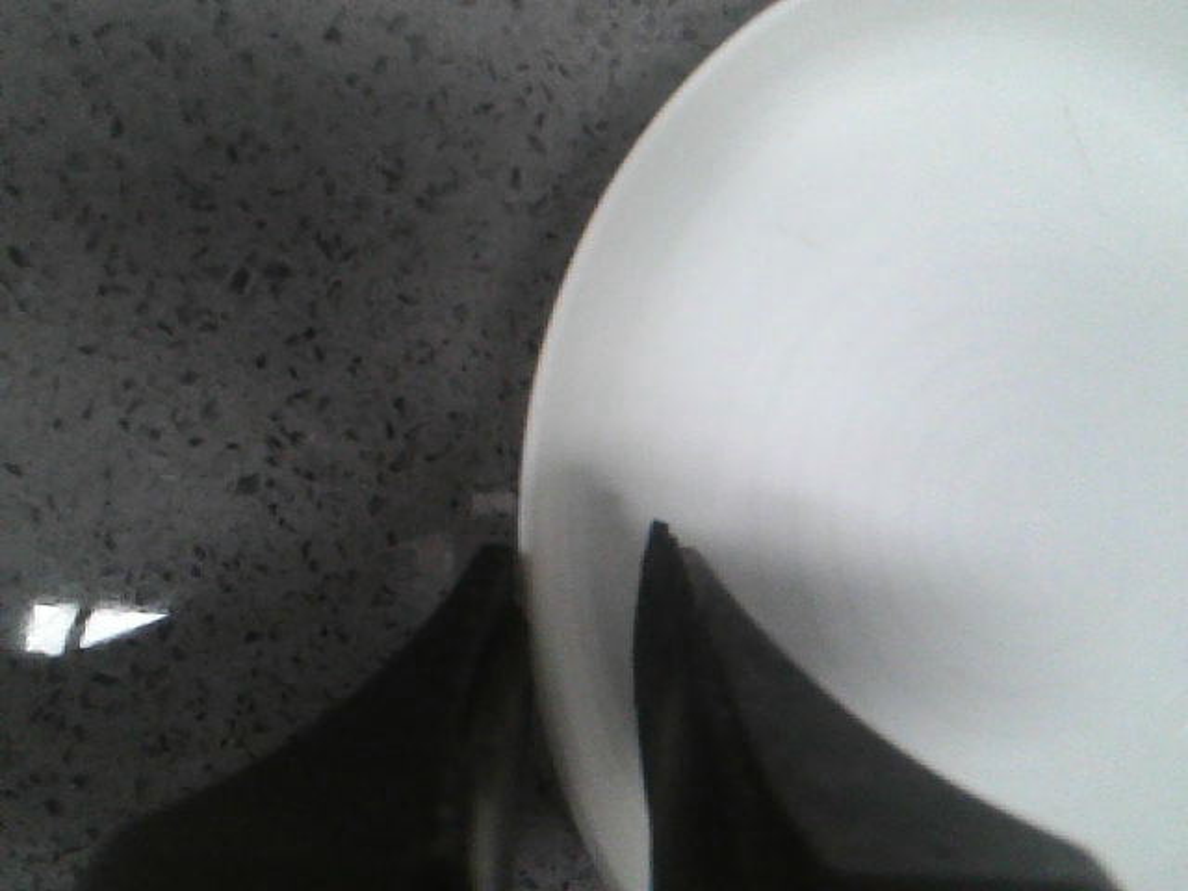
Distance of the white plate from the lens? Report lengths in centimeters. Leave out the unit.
15.5
